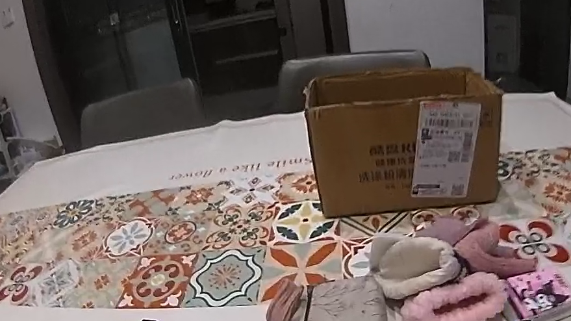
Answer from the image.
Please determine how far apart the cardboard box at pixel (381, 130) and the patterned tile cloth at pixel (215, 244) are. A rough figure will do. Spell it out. twenty-six centimetres
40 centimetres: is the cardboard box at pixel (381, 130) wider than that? nope
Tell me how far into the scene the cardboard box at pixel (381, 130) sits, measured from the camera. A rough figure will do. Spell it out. forty-five centimetres
